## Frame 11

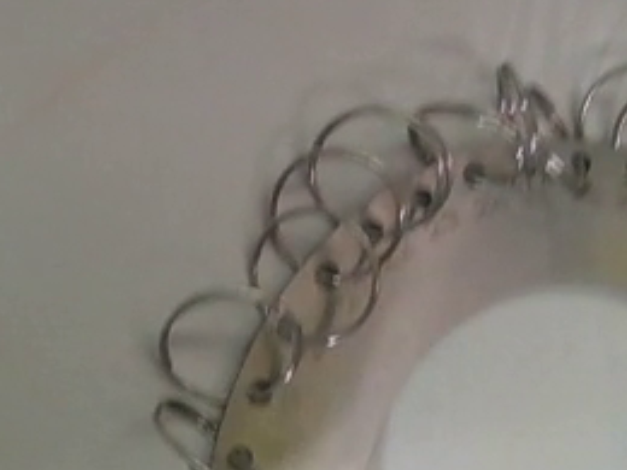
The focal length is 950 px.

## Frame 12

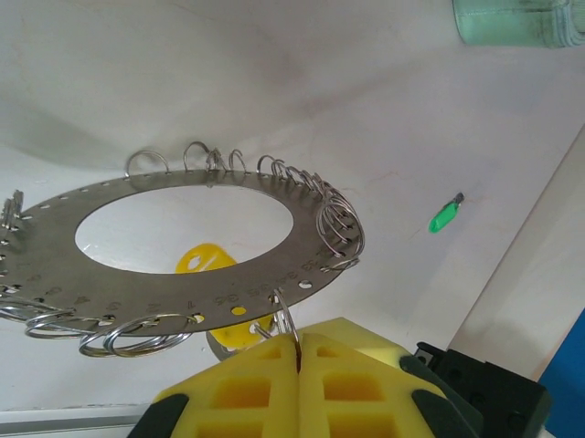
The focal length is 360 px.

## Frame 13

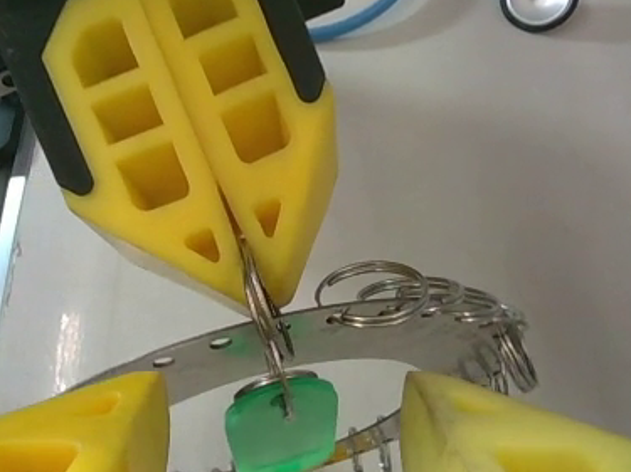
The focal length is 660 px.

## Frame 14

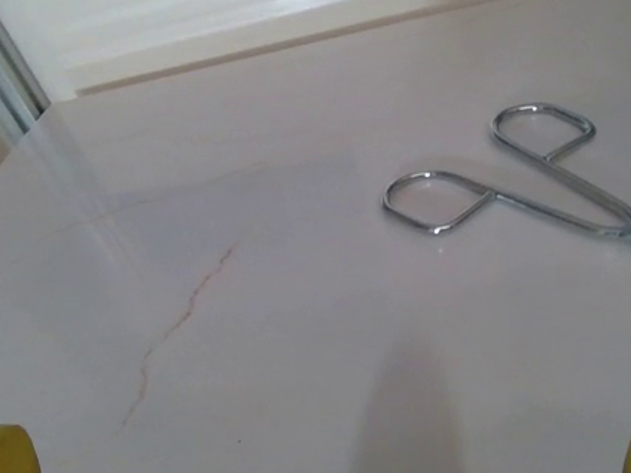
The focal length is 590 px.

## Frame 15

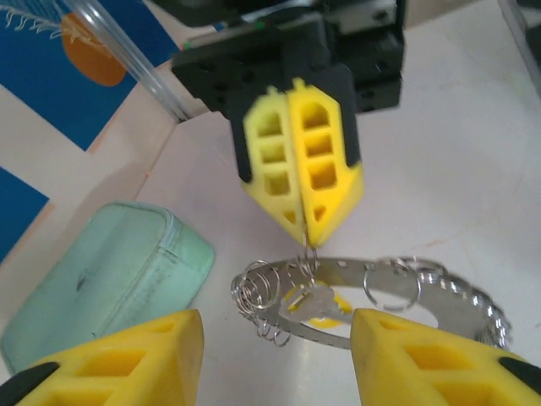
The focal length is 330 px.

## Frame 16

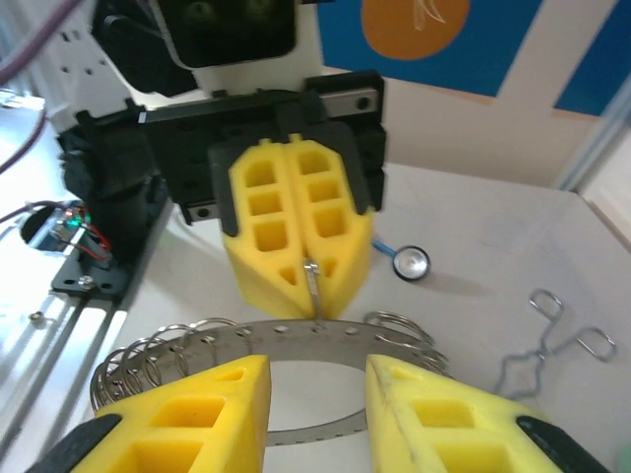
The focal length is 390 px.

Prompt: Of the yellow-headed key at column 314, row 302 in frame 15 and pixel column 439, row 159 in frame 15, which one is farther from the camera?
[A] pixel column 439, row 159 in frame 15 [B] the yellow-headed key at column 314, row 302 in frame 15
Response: [A] pixel column 439, row 159 in frame 15

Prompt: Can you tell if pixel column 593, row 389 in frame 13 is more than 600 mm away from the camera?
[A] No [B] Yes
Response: [A] No

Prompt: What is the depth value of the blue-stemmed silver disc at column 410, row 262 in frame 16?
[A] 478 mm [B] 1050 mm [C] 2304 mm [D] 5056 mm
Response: [A] 478 mm

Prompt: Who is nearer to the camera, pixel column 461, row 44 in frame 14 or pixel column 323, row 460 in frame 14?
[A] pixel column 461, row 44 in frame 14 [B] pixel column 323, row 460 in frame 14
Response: [B] pixel column 323, row 460 in frame 14

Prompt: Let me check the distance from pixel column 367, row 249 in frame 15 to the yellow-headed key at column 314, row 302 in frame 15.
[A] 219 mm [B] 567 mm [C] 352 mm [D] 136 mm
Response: [A] 219 mm

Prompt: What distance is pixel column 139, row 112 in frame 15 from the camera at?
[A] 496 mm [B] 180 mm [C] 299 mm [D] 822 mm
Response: [D] 822 mm

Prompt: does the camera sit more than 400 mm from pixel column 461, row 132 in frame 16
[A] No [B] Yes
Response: [B] Yes

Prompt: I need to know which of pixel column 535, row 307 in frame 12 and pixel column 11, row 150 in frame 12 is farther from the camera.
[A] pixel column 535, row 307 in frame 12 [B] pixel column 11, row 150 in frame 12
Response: [A] pixel column 535, row 307 in frame 12

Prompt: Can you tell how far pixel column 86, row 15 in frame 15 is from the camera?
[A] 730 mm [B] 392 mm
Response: [A] 730 mm

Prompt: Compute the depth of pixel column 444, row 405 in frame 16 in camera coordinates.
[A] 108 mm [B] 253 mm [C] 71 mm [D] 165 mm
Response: [C] 71 mm

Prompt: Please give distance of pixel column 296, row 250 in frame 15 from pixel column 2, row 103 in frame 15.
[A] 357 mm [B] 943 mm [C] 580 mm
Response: [C] 580 mm

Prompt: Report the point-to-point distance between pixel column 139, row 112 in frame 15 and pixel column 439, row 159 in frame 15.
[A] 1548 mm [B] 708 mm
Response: [B] 708 mm

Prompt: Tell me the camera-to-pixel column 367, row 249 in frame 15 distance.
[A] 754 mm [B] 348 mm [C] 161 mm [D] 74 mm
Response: [B] 348 mm

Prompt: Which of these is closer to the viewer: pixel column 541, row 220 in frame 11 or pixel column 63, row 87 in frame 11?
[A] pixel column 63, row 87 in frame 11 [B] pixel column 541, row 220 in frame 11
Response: [A] pixel column 63, row 87 in frame 11

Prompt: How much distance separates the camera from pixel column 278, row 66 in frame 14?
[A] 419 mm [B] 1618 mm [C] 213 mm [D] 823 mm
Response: [A] 419 mm

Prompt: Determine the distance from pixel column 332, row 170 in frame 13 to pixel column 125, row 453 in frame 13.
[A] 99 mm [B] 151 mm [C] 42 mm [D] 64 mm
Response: [D] 64 mm

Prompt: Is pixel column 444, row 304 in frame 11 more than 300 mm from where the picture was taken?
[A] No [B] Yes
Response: [A] No

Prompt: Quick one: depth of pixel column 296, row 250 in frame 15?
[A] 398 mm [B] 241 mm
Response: [A] 398 mm

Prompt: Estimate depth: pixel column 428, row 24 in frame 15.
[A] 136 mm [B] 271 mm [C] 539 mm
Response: [C] 539 mm

